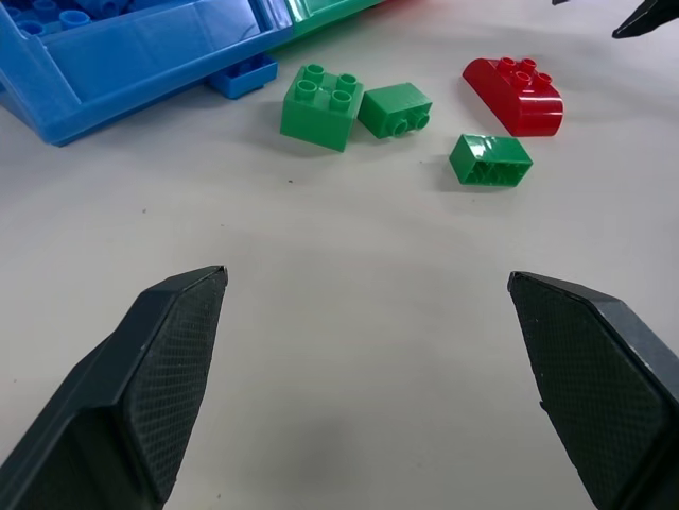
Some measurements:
hey which is further back, the spot at pixel x=57, y=104 or the spot at pixel x=169, y=28
Answer in a sentence. The spot at pixel x=169, y=28 is farther.
hey which is further back, the spot at pixel x=407, y=86 or the spot at pixel x=314, y=185
Answer in a sentence. The spot at pixel x=407, y=86 is farther.
How far is the spot at pixel x=190, y=133 from me, looking through this camera? Tell me briefly. About 0.182m from the camera.
How far apart are the spot at pixel x=169, y=28 and the spot at pixel x=190, y=133 in real space, point to point? Tell me briefly. Straight line: 0.042m.
